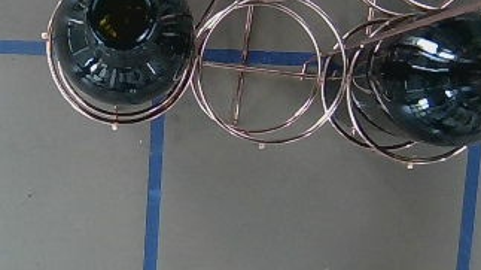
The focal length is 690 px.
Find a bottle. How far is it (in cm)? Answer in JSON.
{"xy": [121, 27], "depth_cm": 25.0}
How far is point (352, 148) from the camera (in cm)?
51.2
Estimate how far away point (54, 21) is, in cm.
35.3
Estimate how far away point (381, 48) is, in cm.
37.8
